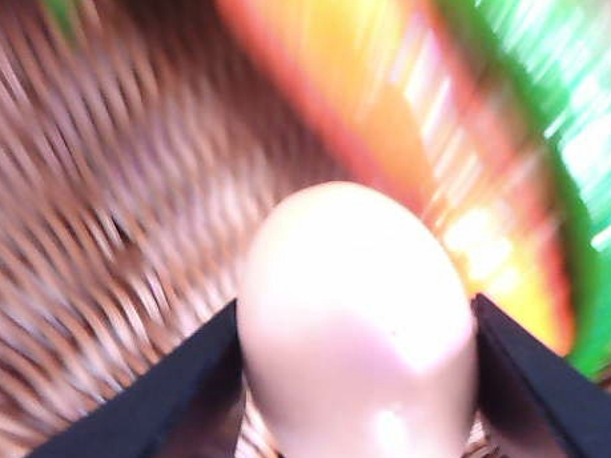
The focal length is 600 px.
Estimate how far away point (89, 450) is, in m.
0.063
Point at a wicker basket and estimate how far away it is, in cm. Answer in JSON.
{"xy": [108, 169], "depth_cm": 17.1}
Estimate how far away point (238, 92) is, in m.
0.172
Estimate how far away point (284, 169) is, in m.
0.177
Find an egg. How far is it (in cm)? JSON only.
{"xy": [357, 329], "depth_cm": 8.5}
